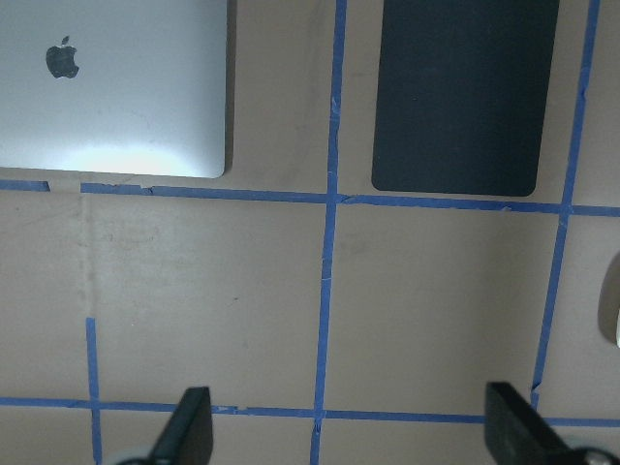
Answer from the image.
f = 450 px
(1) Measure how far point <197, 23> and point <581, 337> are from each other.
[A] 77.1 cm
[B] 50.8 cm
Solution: B
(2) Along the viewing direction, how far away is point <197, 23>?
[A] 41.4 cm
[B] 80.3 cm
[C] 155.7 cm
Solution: A
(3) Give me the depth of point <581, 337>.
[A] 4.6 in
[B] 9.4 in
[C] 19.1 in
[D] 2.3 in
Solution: C
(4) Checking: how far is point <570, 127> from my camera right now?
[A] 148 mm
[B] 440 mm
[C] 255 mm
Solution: B
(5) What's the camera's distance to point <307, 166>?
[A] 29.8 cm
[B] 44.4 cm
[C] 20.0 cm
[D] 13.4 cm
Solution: B
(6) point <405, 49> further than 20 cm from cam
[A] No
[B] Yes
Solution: B
